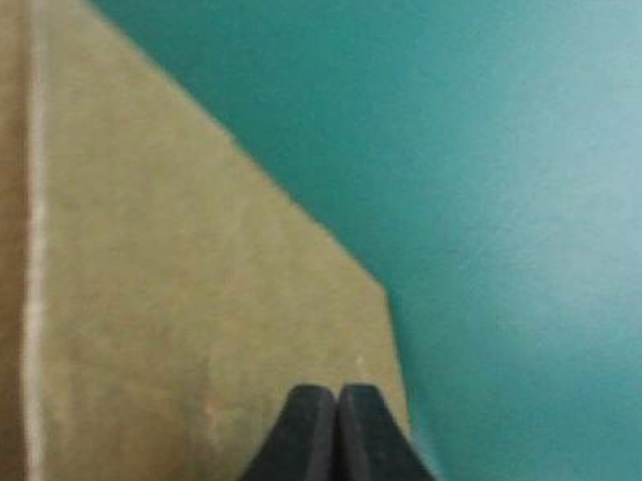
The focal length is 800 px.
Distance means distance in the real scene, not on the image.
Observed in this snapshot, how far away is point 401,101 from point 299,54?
0.044m

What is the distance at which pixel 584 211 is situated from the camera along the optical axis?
0.253m

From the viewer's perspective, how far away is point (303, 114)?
291 mm

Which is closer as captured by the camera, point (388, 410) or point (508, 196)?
point (388, 410)

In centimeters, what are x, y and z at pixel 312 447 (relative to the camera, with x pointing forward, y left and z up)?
(9.7, 0.1, -2.5)

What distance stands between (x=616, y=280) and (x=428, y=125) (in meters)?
0.080

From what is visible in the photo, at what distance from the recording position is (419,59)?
0.278 meters

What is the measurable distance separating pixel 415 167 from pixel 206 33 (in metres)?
0.100

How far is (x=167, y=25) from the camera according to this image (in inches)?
12.36

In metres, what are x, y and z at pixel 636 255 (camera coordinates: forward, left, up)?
(0.247, -0.097, -0.004)

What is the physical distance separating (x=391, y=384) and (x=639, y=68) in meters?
0.126

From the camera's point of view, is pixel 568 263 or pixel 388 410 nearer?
pixel 388 410

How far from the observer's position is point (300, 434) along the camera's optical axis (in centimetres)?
10.0

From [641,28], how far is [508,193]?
0.066 meters

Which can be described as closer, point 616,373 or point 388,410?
point 388,410

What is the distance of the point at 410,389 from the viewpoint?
0.877 ft

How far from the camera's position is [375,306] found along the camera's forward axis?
253 mm

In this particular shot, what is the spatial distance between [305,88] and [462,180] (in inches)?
2.68

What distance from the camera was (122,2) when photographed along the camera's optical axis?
0.322m

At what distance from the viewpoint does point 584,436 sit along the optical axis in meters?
0.246

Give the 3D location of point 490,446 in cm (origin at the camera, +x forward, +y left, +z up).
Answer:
(25.6, -5.4, -6.6)
